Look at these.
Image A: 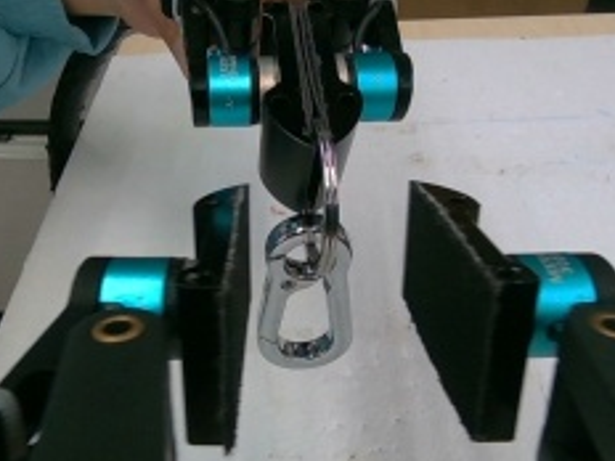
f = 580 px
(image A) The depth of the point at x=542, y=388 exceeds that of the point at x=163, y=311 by 0.192 metres.
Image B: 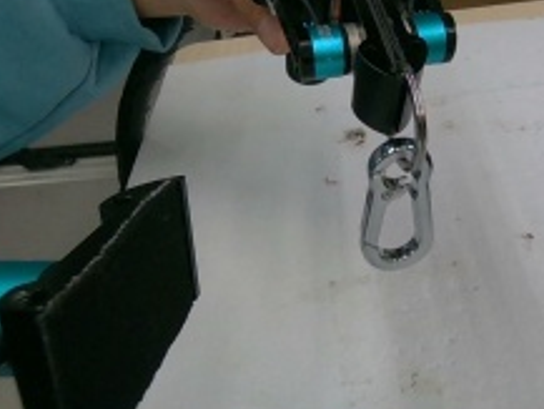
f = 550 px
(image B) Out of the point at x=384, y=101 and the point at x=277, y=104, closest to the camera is the point at x=384, y=101.
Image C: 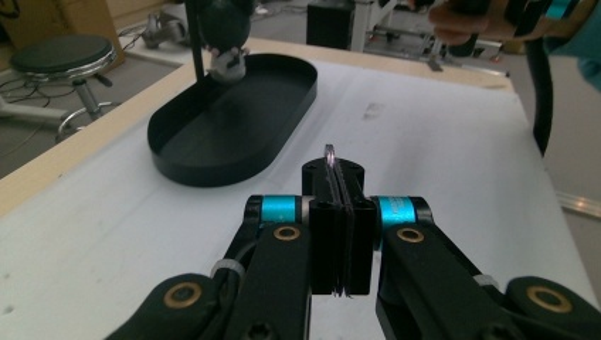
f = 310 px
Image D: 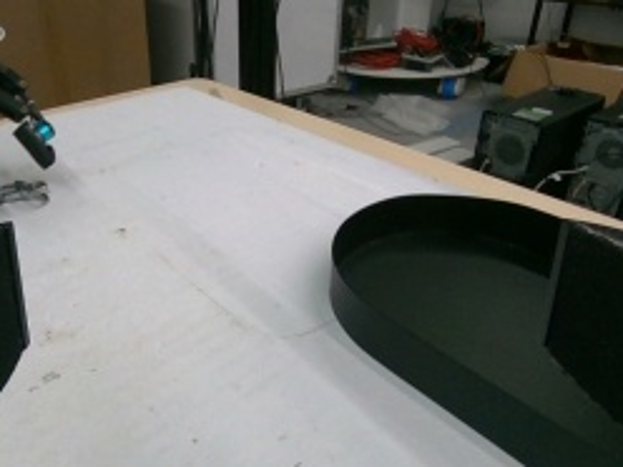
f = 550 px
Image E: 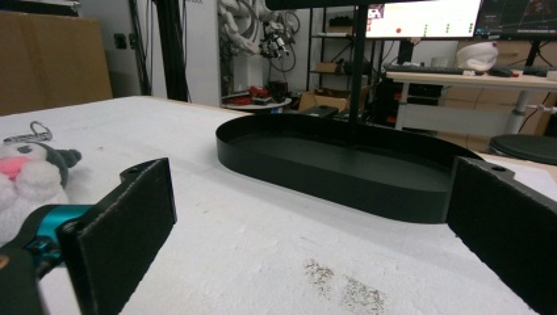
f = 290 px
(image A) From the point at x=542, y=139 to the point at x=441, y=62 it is 0.125 metres.
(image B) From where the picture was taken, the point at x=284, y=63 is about 0.529 metres away.
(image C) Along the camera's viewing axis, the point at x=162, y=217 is 0.292 metres out.
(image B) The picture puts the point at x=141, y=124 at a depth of 0.468 metres.
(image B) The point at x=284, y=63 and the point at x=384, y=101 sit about 0.403 metres from each other.
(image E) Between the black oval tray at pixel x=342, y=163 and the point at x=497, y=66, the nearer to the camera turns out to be the black oval tray at pixel x=342, y=163.
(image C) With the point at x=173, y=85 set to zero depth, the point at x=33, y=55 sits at 0.513 metres.
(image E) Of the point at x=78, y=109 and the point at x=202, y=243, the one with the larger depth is the point at x=78, y=109.
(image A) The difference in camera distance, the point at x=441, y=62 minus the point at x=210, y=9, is 0.368 metres.
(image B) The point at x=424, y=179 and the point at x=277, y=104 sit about 0.334 metres from each other.
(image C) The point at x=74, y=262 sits 0.255 metres from the camera.
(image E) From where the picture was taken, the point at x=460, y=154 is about 0.308 metres away.
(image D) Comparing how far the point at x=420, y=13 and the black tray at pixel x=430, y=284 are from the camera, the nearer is the black tray at pixel x=430, y=284.
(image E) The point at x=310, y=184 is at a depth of 0.262 metres.
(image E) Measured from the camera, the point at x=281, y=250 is 0.197 metres away.
